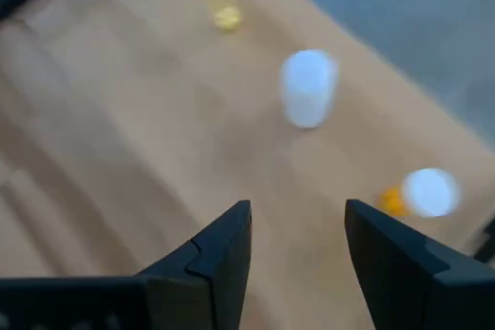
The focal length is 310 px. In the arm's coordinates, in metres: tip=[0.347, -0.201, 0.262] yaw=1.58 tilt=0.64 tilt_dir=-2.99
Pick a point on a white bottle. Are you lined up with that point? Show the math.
White bottle: pixel (309, 69)
Going straight down, the gripper lands at: (306, 229)
Gap right in the picture ≈ 0.005 m
Gap up in the picture ≈ 0.091 m
Picture right, in the arm's axes = (cos(yaw), sin(yaw)) = (cos(1.58), sin(1.58)) = (-0.009, 1.000)
Picture up, in the arm's axes = (-sin(yaw), cos(yaw)) = (-1.000, -0.009)
Move = gap right × picture right + gap up × picture up = 0.005 × (-0.009, 1.000) + 0.091 × (-1.000, -0.009) = (-0.091, 0.004) m
New position = tip + move = (0.347, -0.201) + (-0.091, 0.004) = (0.256, -0.197) m
Distance to move = √((-0.091)² + 0.004²) = 0.091 m
Lined up (within 0.02 m)? 0.091 ≥ 0.02, so no
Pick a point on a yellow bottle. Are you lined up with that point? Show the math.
Yellow bottle: pixel (222, 1)
Going straight down, the gripper lands at: (306, 229)
Gap right in the picture ≈ -0.061 m
Gap up in the picture ≈ 0.175 m
Picture right, in the arm's axes = (cos(yaw), sin(yaw)) = (cos(1.58), sin(1.58)) = (-0.009, 1.000)
Picture up, in the arm's axes = (-sin(yaw), cos(yaw)) = (-1.000, -0.009)
Move = gap right × picture right + gap up × picture up = -0.061 × (-0.009, 1.000) + 0.175 × (-1.000, -0.009) = (-0.174, -0.063) m
New position = tip + move = (0.347, -0.201) + (-0.174, -0.063) = (0.173, -0.264) m
Distance to move = √((-0.174)² + (-0.063)²) = 0.185 m
Lined up (within 0.02 m)? 0.185 ≥ 0.02, so no
